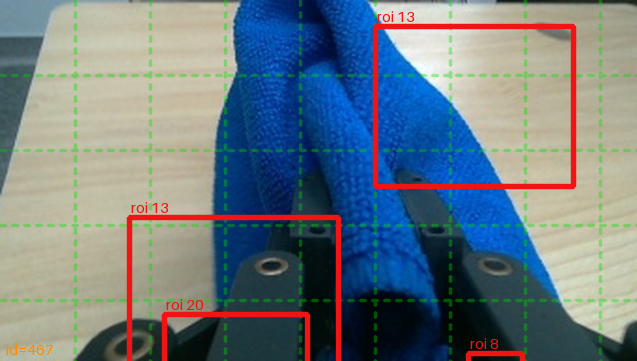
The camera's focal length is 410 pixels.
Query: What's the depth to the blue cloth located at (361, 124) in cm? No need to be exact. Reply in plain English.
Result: I'd estimate 10 centimeters.
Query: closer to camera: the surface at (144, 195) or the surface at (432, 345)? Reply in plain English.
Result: The surface at (432, 345) is nearer the lens.
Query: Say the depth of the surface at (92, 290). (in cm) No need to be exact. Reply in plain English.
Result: 18 centimeters or so.
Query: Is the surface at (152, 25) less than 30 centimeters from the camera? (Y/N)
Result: N
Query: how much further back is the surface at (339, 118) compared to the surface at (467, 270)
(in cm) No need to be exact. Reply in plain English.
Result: Something like 3 centimeters.
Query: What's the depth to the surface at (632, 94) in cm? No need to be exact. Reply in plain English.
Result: Roughly 40 centimeters from the viewpoint.
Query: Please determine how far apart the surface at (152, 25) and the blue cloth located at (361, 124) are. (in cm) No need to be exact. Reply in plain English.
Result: Straight line: 34 centimeters.
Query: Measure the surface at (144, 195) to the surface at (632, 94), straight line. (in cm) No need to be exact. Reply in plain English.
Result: Somewhere around 46 centimeters.
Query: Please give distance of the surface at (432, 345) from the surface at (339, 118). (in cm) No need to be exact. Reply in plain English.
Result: Just about 6 centimeters.
